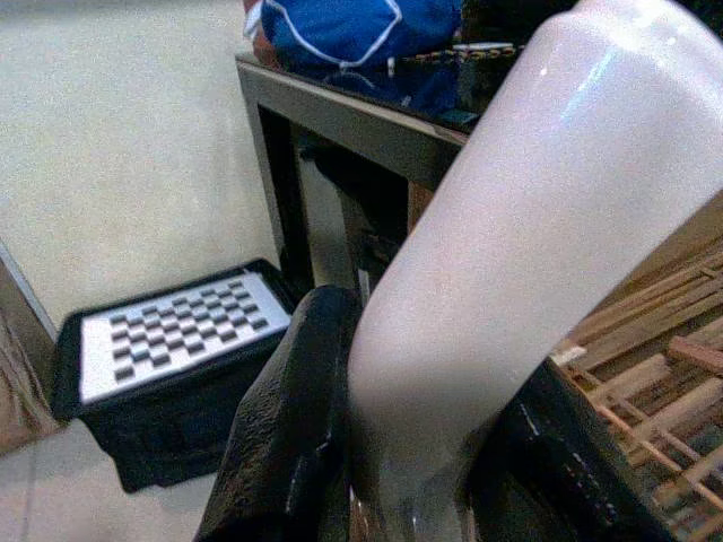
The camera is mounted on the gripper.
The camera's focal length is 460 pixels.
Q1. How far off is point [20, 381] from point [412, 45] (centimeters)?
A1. 100.2 centimeters

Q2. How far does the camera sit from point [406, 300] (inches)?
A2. 2.5 inches

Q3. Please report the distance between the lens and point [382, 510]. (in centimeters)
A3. 7.3 centimeters

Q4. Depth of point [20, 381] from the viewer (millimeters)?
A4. 950 millimeters

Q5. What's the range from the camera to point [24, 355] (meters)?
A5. 0.955 meters

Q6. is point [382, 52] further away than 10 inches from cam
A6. yes

